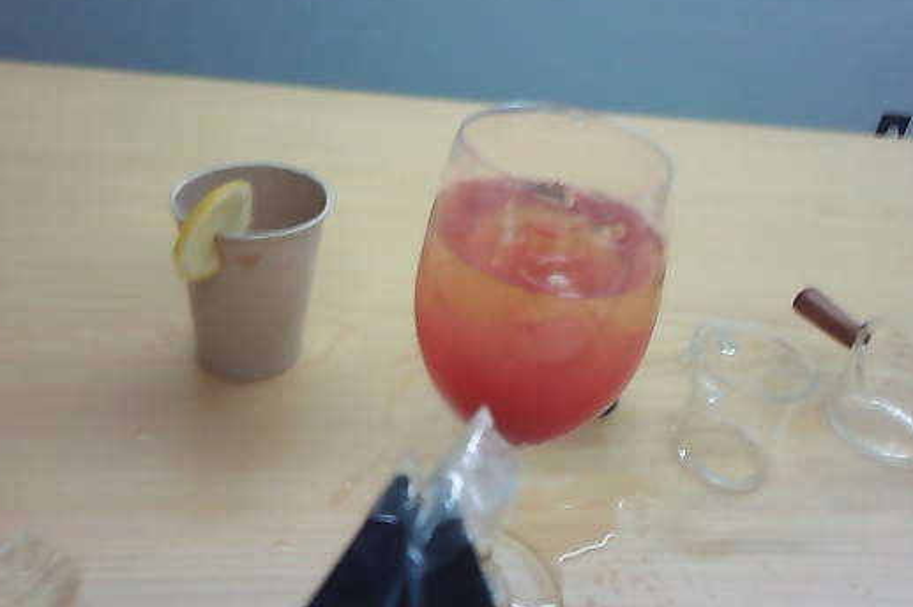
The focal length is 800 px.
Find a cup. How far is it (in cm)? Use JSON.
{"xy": [246, 309], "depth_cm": 38.8}
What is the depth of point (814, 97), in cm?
219.4
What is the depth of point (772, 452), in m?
0.428
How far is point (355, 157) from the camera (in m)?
0.670
